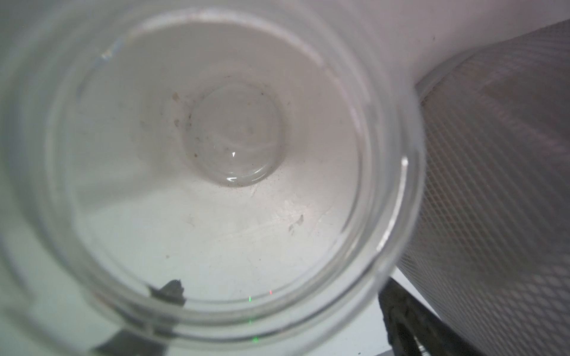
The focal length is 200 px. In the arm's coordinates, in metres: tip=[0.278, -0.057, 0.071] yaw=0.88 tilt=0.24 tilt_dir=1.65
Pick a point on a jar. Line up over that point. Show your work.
Jar: at (212, 137)
Going straight down, the gripper lands at: (267, 218)
Error right in the picture ≈ -0.034 m
Error up in the picture ≈ 0.060 m
Picture right, in the arm's axes = (cos(yaw), sin(yaw)) = (cos(0.88), sin(0.88)) = (0.637, 0.771)
Picture up, in the arm's axes = (-sin(yaw), cos(yaw)) = (-0.771, 0.637)
Move = error right × picture right + error up × picture up = -0.034 × (0.637, 0.771) + 0.060 × (-0.771, 0.637) = (-0.068, 0.012) m
New position = tip + move = (0.278, -0.057) + (-0.068, 0.012) = (0.210, -0.045) m
Distance to move = √((-0.068)² + 0.012²) = 0.069 m
Lined up to begin with (within 0.02 m)? 0.069 ≥ 0.02, so no
